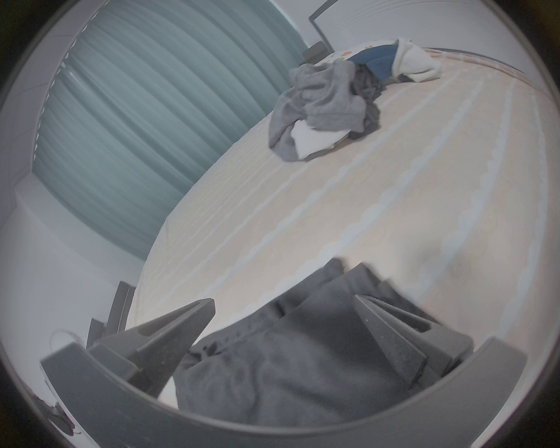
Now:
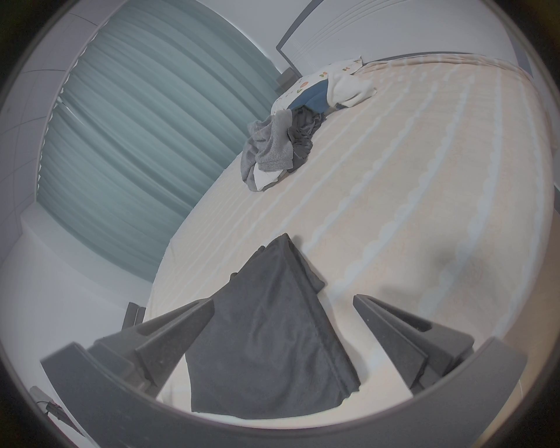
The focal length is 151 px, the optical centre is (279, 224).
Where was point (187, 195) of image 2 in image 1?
[191, 170]
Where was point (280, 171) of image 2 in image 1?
[345, 132]
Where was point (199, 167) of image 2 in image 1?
[207, 140]
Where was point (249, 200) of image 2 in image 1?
[281, 173]
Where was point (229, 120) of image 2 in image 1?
[245, 90]
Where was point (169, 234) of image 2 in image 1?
[168, 211]
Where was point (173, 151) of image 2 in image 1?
[179, 120]
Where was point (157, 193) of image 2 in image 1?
[157, 166]
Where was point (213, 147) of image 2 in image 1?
[224, 119]
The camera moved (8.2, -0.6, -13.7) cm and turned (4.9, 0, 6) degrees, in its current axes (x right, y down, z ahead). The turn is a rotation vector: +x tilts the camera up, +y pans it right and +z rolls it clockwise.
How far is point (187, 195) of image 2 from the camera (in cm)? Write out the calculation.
Same point in image 1: (191, 170)
Lens distortion: too large to triangulate
Depth by eye ≈ 148.8 cm
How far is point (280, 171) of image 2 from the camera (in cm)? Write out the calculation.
Same point in image 1: (345, 132)
Lens distortion: too large to triangulate
Depth by eye ≈ 34.4 cm
